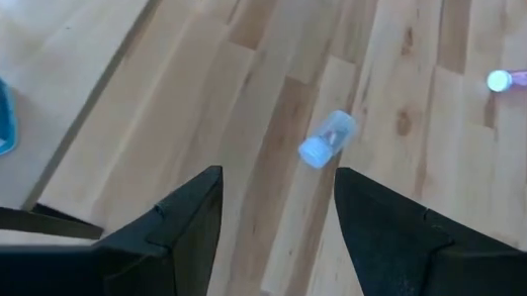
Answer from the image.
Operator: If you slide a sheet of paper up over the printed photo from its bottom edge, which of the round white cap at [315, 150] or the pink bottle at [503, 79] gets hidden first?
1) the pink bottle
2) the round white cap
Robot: 2
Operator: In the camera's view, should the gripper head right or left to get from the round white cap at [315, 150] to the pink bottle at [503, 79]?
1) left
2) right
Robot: 2
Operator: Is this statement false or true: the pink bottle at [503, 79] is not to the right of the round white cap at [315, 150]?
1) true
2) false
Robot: 2
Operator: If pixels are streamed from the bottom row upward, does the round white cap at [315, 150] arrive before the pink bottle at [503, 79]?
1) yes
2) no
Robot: 1
